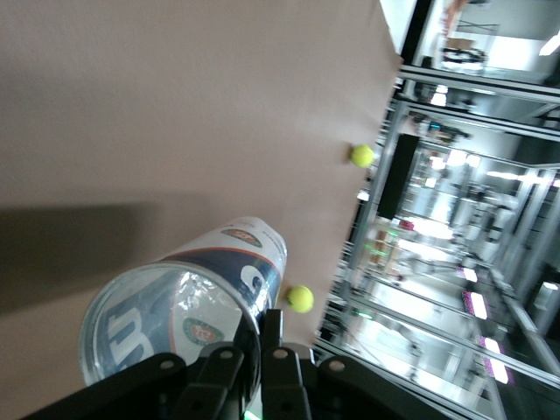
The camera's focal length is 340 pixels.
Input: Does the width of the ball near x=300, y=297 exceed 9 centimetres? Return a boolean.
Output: false
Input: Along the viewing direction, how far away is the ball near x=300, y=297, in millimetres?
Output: approx. 861 millimetres
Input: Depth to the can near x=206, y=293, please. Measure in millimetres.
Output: approx. 220 millimetres
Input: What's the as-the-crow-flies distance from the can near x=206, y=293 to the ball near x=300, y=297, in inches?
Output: approx. 26.3 inches
